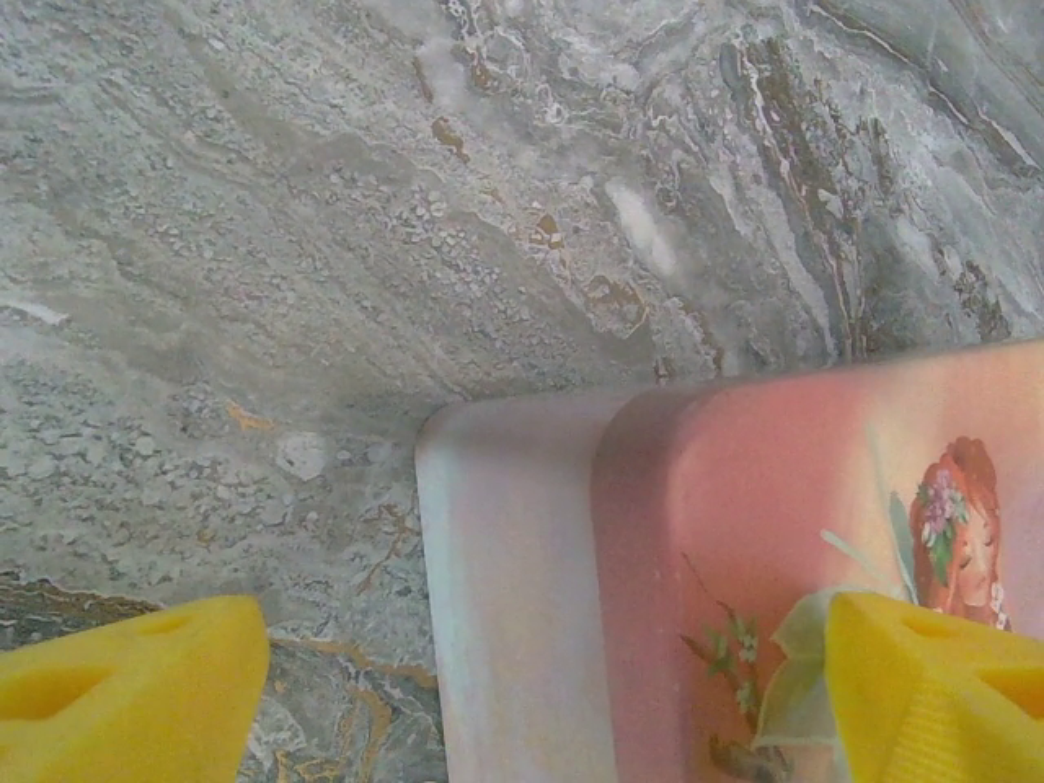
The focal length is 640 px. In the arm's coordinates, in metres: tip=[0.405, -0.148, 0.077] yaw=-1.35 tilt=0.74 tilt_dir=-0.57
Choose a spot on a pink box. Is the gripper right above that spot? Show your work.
Pink box: pixel (734, 522)
Where the gripper would land: (388, 558)
Error right in the image ≈ 0.017 m
Error up in the image ≈ 0.018 m
Image right, in the arm's axes = (cos(yaw), sin(yaw)) = (cos(-1.35), sin(-1.35)) = (0.219, -0.976)
Image up, in the arm's axes = (-sin(yaw), cos(yaw)) = (0.976, 0.219)
Move = error right × image right + error up × image up = 0.017 × (0.219, -0.976) + 0.018 × (0.976, 0.219) = (0.021, -0.013) m
New position = tip + move = (0.405, -0.148) + (0.021, -0.013) = (0.426, -0.161) m
Distance to move = √(0.021² + (-0.013)²) = 0.025 m
Lined up (within 0.02 m)? 0.025 ≥ 0.02, so no
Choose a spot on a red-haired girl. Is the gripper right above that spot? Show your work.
Red-haired girl: pixel (955, 530)
Where the gripper would land: (388, 558)
Error right in the image ≈ 0.073 m
Error up in the image ≈ 0.011 m
Image right, in the arm's axes = (cos(yaw), sin(yaw)) = (cos(-1.35), sin(-1.35)) = (0.219, -0.976)
Image up, in the arm's axes = (-sin(yaw), cos(yaw)) = (0.976, 0.219)
Move = error right × image right + error up × image up = 0.073 × (0.219, -0.976) + 0.011 × (0.976, 0.219) = (0.027, -0.069) m
New position = tip + move = (0.405, -0.148) + (0.027, -0.069) = (0.432, -0.217) m
Distance to move = √(0.027² + (-0.069)²) = 0.074 m
Lined up (within 0.02 m)? 0.074 ≥ 0.02, so no
